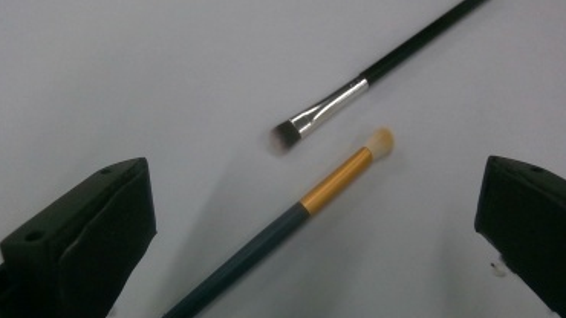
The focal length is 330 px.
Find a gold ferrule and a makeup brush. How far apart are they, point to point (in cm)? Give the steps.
Gold ferrule: pixel (349, 170), depth ≈ 13.4 cm
Makeup brush: pixel (294, 129), depth ≈ 14.3 cm
Difference across the image ≈ 2.8 cm
Depth difference = 14.3 - 13.4 = 0.9 cm
Total distance = √(difference across the image² + depth difference²) = √(2.8² + 0.9²) = 2.9 cm
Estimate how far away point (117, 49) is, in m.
0.162
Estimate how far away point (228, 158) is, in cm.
14.1
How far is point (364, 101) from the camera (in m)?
0.155
